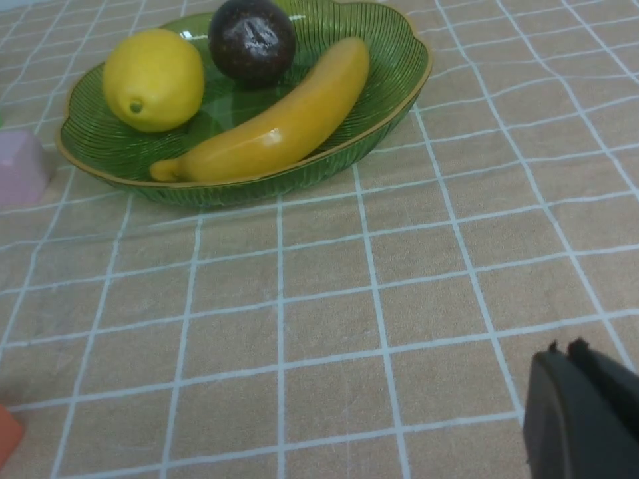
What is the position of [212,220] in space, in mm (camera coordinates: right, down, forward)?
(-64, -11, 364)

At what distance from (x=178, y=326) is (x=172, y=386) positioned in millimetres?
36

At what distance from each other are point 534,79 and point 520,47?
0.161ft

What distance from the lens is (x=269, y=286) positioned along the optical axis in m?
0.314

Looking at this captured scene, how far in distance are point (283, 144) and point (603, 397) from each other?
274 millimetres

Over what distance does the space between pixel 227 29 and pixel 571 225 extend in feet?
0.862

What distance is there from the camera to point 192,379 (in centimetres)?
27.8

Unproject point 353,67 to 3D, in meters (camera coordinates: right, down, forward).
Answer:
(0.023, -0.113, 0.398)

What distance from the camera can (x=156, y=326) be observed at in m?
0.307

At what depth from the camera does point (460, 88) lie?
427mm

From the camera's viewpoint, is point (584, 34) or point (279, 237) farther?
point (584, 34)

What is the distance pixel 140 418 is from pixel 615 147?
11.56 inches

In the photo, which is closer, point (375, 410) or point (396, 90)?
point (375, 410)

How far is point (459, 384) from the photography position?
0.252 meters

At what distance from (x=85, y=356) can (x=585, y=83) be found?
0.350 metres

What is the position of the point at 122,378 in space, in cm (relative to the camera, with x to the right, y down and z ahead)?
(-9.3, 6.6, 28.5)

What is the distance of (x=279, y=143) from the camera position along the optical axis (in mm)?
345

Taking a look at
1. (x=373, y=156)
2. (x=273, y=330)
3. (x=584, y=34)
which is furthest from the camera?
(x=584, y=34)

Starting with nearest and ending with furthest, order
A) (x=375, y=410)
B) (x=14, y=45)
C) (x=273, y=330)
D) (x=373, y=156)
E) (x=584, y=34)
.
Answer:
(x=375, y=410), (x=273, y=330), (x=373, y=156), (x=584, y=34), (x=14, y=45)

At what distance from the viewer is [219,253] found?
34.0cm

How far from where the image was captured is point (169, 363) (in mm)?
288

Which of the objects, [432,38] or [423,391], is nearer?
[423,391]

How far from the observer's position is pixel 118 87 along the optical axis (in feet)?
1.289
